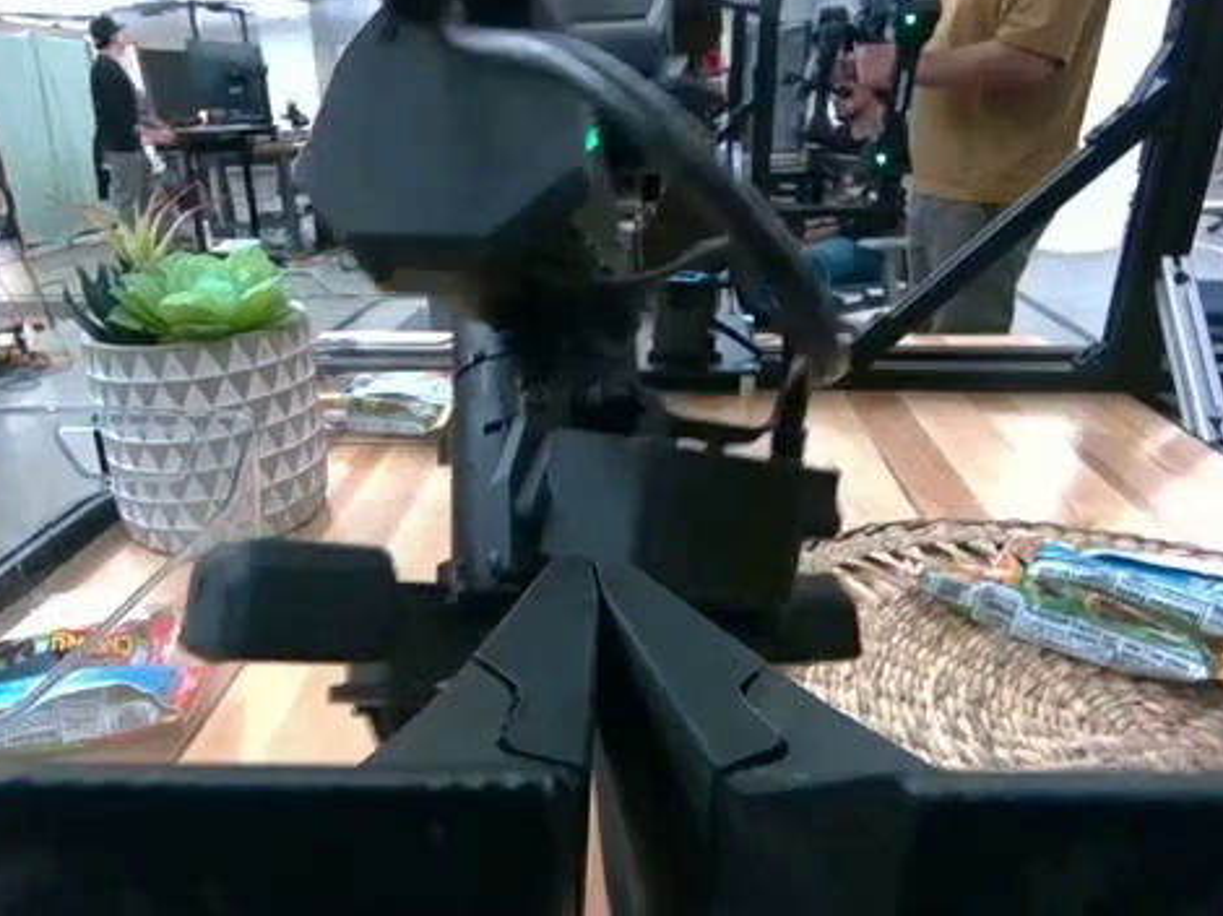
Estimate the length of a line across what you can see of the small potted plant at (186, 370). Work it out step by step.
Physical size ≈ 12.5 cm
Endpoints: (89, 387), (312, 349)
Size in the image = sqrt((312 - 89)^2 + (387 - 349)^2) = 226 px
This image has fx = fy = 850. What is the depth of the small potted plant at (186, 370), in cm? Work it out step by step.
Distance from the camera = focal length * physical size / size in the image = 850 * 12.5 / 226 = 47.0 cm
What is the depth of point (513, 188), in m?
0.171
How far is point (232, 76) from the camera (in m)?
4.796
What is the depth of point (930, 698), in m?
0.348
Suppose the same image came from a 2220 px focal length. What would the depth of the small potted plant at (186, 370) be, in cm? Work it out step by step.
Distance from the camera = focal length * physical size / size in the image = 2220 * 12.5 / 226 = 122.8 cm
